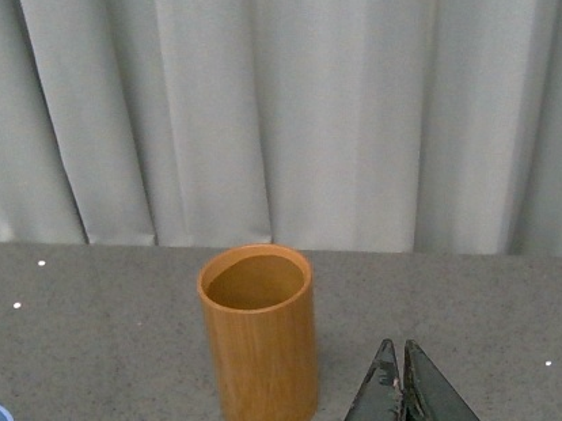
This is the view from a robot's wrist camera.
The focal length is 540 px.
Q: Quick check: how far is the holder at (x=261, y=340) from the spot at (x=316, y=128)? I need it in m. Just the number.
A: 0.295
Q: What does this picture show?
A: An open, empty-looking container stands on a speckled surface in front of a curtain, with the tips of a dark gripper at the bottom edge.
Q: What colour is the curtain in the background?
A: The curtain is light grey.
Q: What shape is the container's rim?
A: The rim is round.
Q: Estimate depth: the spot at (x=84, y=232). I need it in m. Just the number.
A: 0.689
